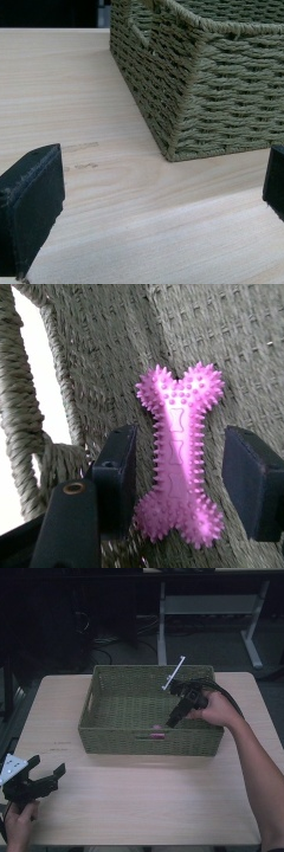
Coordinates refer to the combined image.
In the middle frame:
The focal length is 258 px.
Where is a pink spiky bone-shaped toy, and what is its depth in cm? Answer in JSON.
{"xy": [177, 461], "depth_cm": 16.2}
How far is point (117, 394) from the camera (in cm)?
20.2
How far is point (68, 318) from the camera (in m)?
0.17
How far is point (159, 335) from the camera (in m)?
0.20
